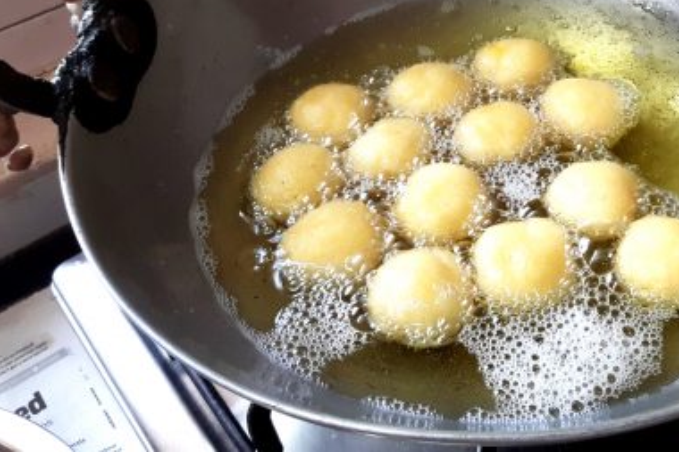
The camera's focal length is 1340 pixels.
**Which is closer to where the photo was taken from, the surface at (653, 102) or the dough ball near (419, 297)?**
The dough ball near (419, 297)

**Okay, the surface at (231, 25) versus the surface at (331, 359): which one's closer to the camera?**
The surface at (331, 359)

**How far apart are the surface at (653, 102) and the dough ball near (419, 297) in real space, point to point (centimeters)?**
14.0 cm

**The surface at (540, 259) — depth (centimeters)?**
46.5 cm

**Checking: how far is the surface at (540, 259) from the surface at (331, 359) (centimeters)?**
7.9 cm

